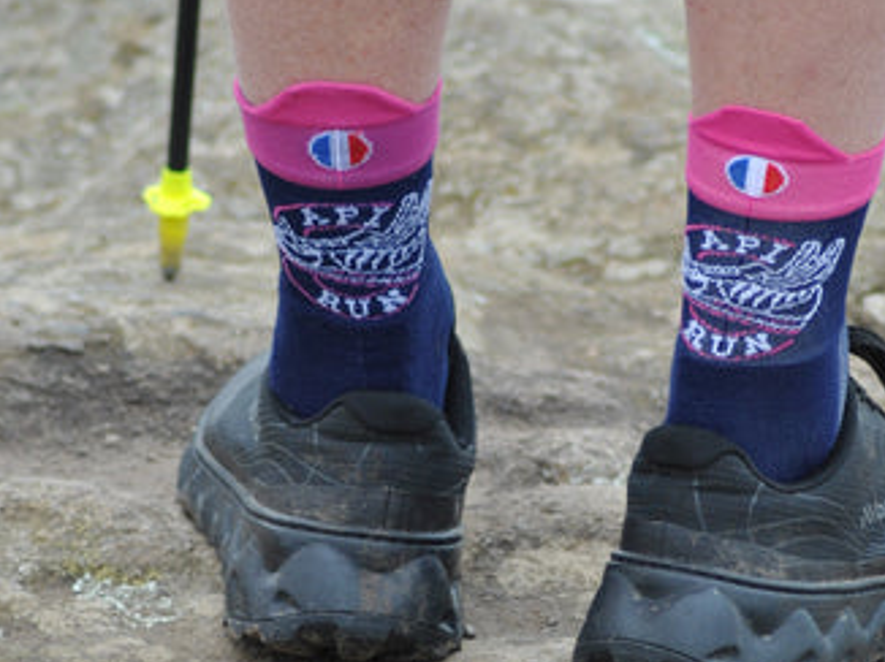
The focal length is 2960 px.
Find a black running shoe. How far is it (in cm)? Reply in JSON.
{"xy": [810, 552], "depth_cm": 119.1}
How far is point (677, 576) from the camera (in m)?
1.170
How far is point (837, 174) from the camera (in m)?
1.133
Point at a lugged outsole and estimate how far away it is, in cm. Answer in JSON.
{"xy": [783, 625], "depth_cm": 117.7}
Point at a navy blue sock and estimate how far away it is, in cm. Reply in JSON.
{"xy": [766, 335], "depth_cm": 116.2}
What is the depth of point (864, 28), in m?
1.104
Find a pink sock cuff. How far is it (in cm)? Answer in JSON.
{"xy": [340, 134], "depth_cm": 115.3}
